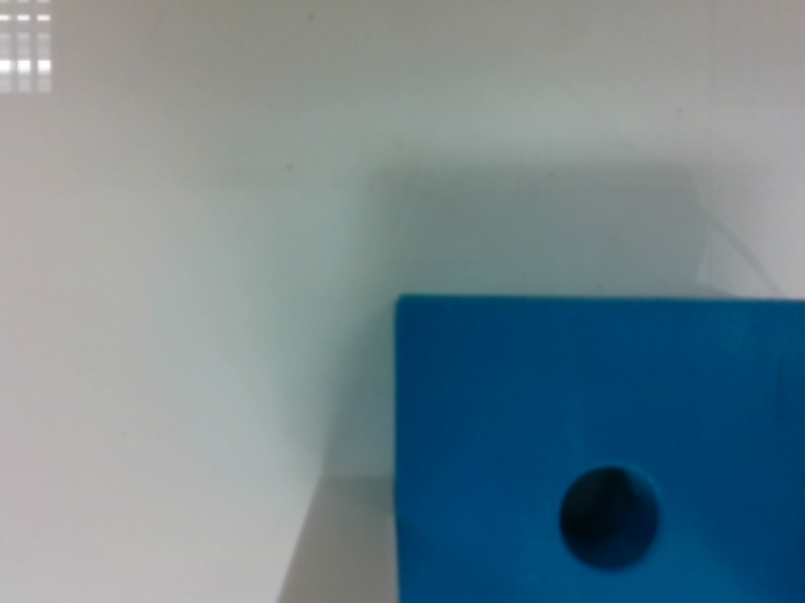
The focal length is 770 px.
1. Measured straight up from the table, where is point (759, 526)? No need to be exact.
1 inch
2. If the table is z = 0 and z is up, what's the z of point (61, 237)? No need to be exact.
0 inches
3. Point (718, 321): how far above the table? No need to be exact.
1 inch
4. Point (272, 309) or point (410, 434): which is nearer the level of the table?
Point (272, 309)
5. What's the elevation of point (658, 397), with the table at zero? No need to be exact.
1 inch
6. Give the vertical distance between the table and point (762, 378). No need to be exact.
1 inch
